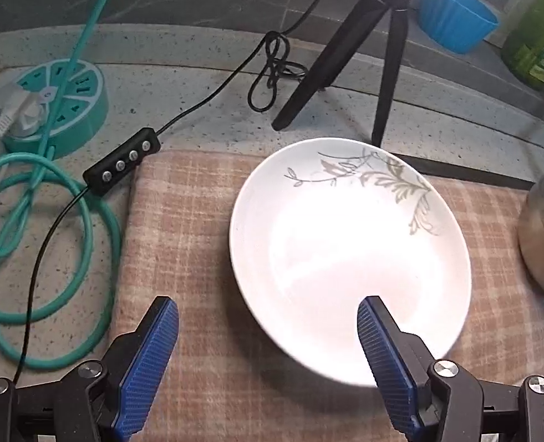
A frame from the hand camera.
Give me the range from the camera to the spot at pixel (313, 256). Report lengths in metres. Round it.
0.24m
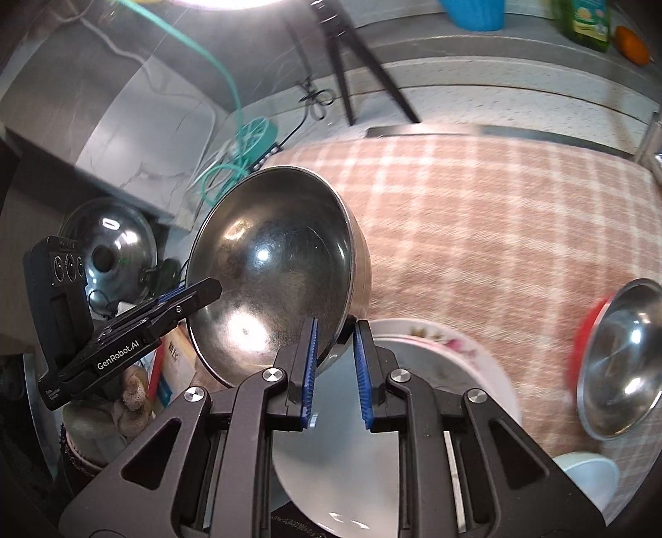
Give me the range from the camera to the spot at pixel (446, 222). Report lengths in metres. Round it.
0.21m
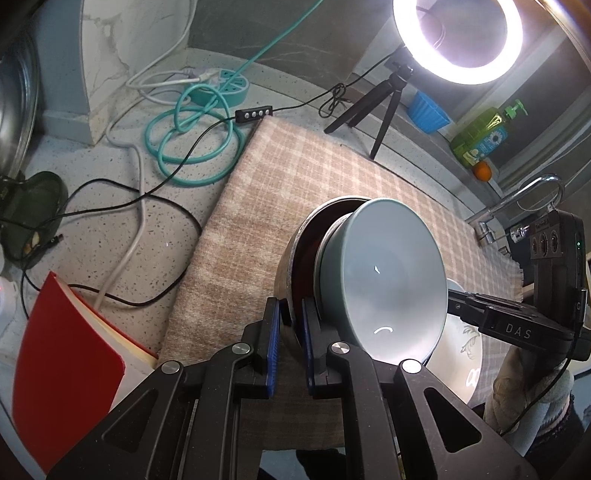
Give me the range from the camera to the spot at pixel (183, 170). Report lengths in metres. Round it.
0.26m
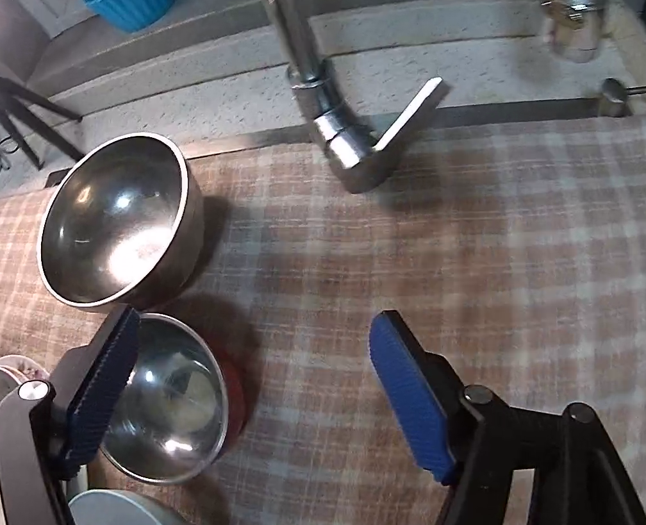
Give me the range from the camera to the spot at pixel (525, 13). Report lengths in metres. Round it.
0.31m
